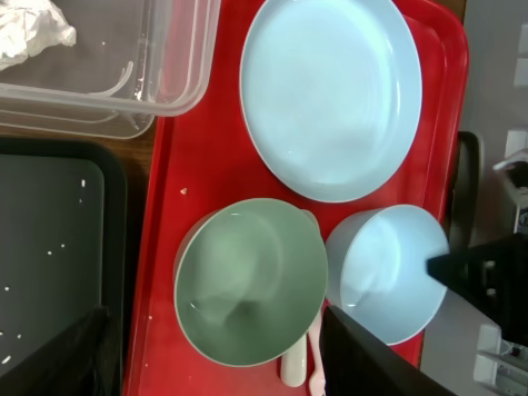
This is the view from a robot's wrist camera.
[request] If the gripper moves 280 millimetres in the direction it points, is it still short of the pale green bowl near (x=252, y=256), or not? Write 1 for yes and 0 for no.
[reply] 0
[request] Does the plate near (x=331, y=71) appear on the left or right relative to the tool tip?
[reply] Right
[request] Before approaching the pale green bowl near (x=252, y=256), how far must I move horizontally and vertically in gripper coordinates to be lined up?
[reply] Right: 28 millimetres, down: 102 millimetres
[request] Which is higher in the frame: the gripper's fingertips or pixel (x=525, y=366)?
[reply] The gripper's fingertips
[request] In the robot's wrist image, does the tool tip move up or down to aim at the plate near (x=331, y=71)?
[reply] Up
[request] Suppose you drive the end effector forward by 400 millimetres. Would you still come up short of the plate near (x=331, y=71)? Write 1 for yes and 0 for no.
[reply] 0
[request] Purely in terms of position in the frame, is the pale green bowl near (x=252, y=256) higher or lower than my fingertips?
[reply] Higher
